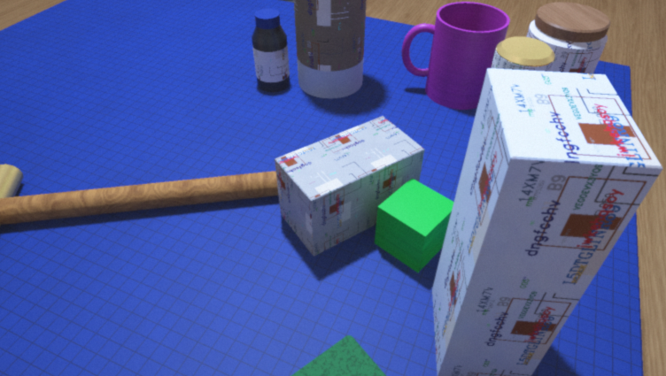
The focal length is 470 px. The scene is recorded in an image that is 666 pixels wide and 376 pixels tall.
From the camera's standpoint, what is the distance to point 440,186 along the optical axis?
0.495 metres

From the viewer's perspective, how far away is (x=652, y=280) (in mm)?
1142

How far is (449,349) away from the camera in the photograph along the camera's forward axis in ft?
1.042

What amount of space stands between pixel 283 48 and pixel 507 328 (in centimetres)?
43.3

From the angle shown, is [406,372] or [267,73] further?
[267,73]

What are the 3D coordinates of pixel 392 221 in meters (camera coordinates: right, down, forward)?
(0.051, 0.029, 0.402)

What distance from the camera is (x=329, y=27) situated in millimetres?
547

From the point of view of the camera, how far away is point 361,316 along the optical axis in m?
0.385

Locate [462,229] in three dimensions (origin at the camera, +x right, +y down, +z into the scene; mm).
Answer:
(80, 26, 292)

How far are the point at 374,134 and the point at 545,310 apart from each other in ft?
0.727

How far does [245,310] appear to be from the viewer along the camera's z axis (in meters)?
0.389

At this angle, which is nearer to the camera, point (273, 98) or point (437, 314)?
point (437, 314)

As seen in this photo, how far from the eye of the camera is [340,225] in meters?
0.422

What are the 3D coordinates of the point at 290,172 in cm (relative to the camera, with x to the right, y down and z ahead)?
(-3.6, -1.4, 40.3)

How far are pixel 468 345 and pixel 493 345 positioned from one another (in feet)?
0.053

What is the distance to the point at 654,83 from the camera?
5.890 feet

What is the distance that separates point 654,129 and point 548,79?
165.9cm

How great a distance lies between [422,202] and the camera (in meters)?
0.409

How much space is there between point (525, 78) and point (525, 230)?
81mm

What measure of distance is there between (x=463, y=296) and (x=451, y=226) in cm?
6.7
